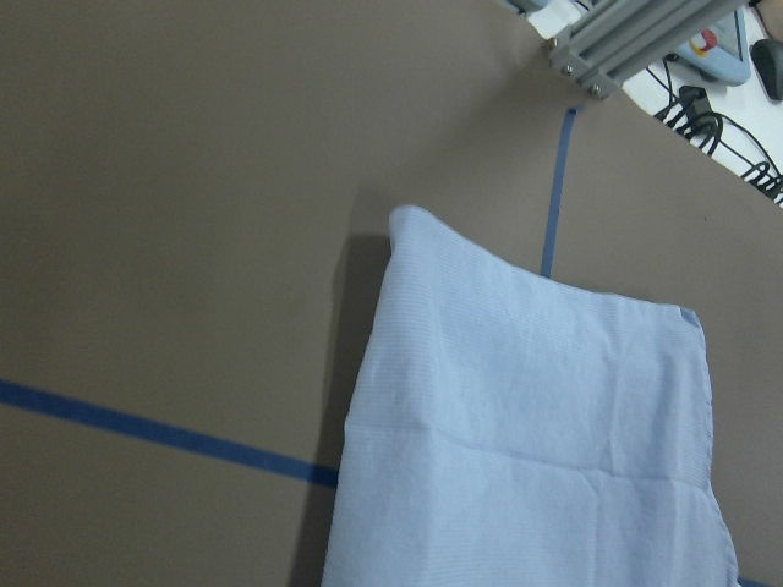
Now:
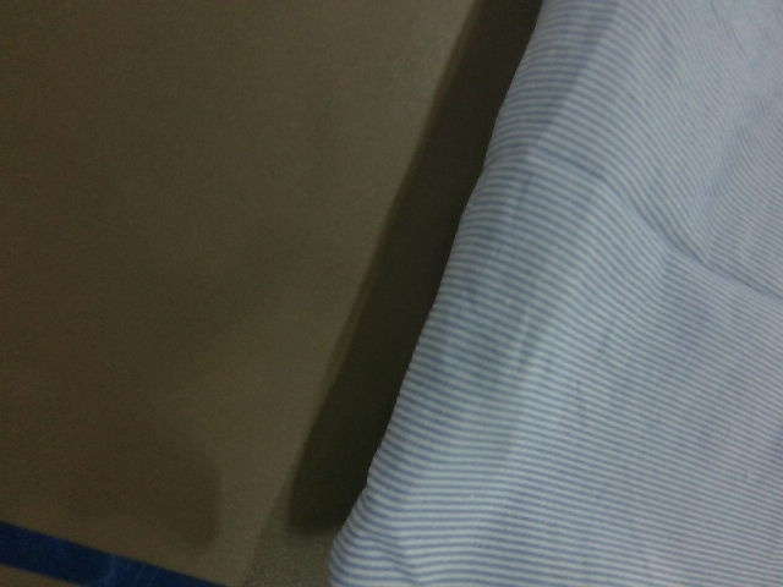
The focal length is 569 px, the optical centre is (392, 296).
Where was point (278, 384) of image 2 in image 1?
out of view
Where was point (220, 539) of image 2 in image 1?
out of view
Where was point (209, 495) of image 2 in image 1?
out of view
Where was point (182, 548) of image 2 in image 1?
out of view
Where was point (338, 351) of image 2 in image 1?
out of view
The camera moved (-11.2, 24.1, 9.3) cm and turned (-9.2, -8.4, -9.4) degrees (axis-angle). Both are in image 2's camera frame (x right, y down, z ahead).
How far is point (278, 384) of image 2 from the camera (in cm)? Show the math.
Match in image 1: out of view, so can't triangulate
Depth by eye ≈ 16.9 cm
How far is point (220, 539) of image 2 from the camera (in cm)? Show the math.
Match in image 1: out of view, so can't triangulate
Depth by eye ≈ 16.6 cm
